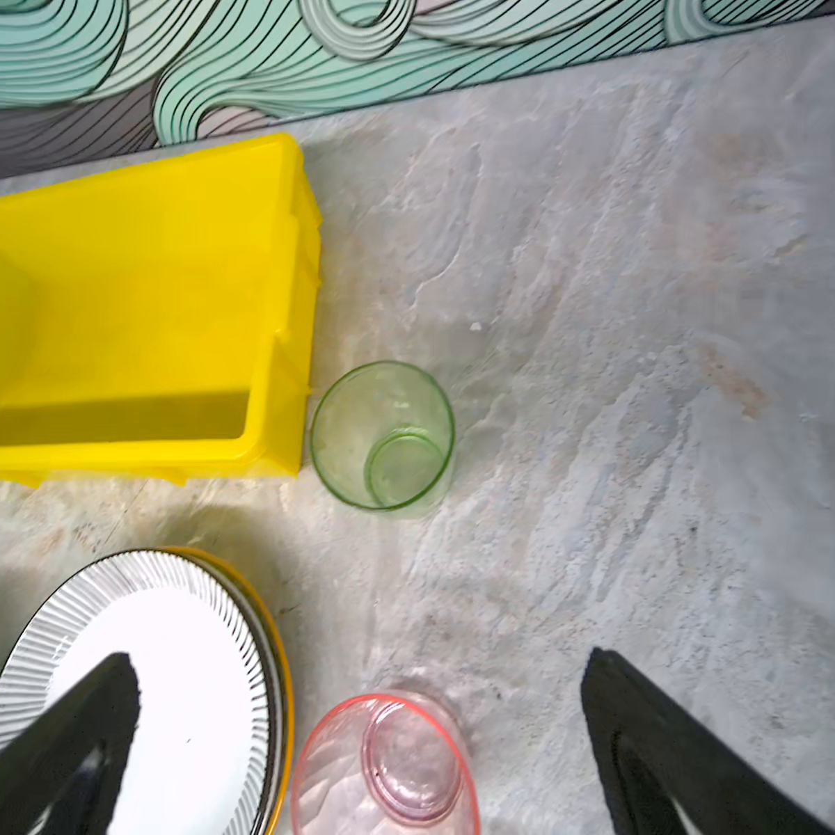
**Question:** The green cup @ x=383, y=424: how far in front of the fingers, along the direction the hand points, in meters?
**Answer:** 0.235m

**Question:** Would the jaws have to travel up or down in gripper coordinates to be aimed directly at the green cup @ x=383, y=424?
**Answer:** down

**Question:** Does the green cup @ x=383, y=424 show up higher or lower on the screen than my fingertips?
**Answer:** higher

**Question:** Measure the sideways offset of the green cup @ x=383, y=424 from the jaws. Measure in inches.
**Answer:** right 0.9in

